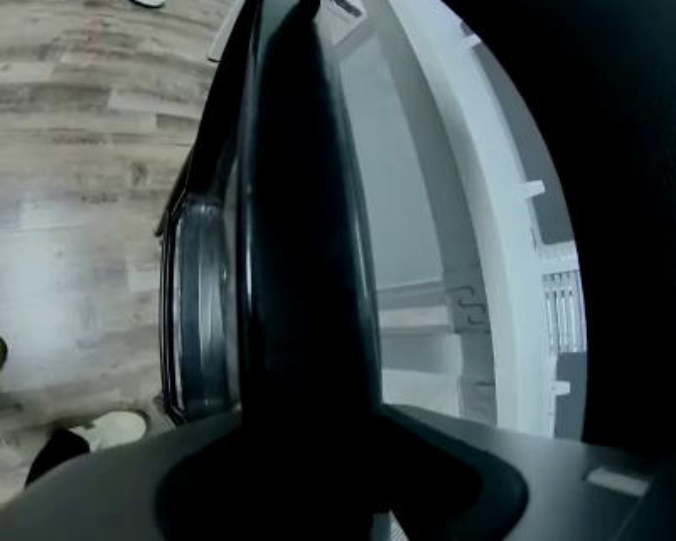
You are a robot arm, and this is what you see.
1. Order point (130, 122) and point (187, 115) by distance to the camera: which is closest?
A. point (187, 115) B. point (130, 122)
B. point (130, 122)
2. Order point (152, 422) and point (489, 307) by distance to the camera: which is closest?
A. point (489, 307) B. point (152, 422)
A. point (489, 307)
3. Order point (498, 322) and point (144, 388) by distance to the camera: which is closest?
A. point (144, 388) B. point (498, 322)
B. point (498, 322)
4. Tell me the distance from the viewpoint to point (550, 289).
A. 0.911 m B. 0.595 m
B. 0.595 m
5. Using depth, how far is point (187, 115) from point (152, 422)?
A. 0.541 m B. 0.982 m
B. 0.982 m
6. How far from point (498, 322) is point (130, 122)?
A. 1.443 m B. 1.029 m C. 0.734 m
B. 1.029 m
